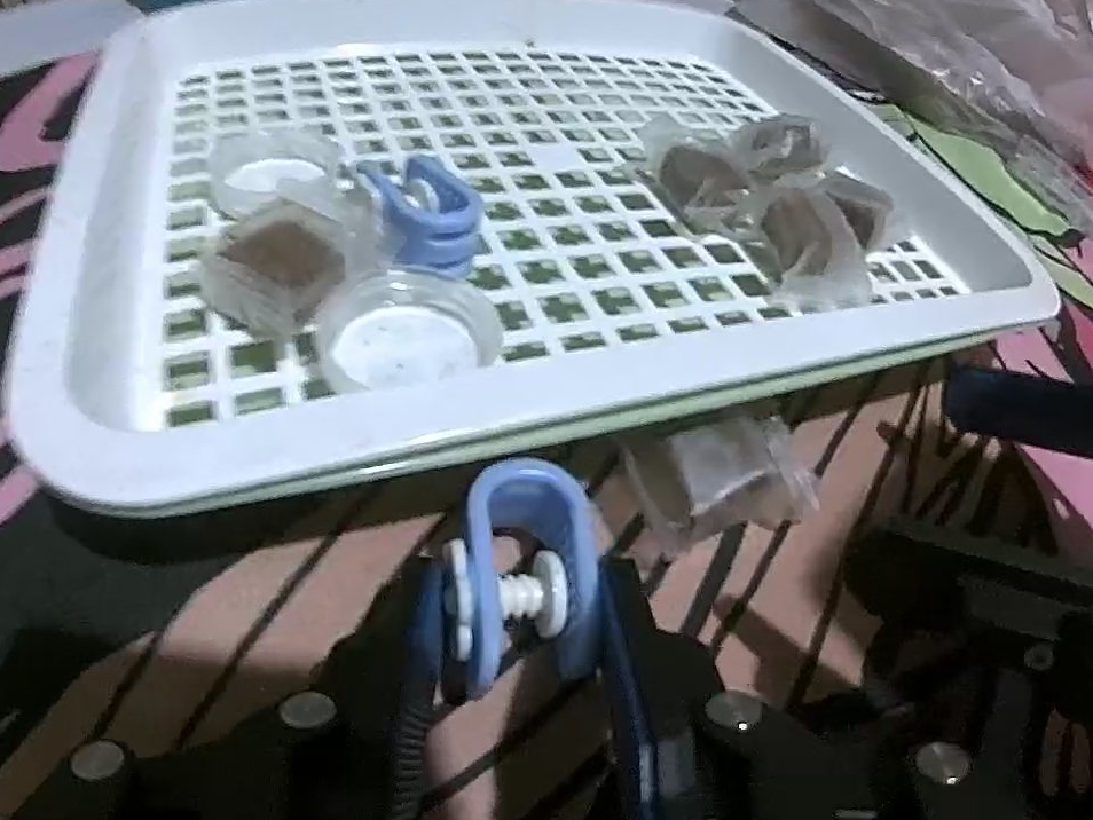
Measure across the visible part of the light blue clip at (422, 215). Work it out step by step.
True size ≈ 2.5 cm
Edge pixels: (389, 229), (476, 193)
Apparent size = √((476 − 389)² + (229 − 193)²) = 94 px
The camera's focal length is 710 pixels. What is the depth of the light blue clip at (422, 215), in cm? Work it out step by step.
Distance = focal length × true size / apparent size = 710 × 2.5 / 94 = 18.9 cm
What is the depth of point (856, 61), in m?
0.409
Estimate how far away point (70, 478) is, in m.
0.101
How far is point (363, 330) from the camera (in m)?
0.163
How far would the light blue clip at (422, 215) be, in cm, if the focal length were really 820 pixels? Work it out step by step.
Distance = focal length × true size / apparent size = 820 × 2.5 / 94 = 21.8 cm
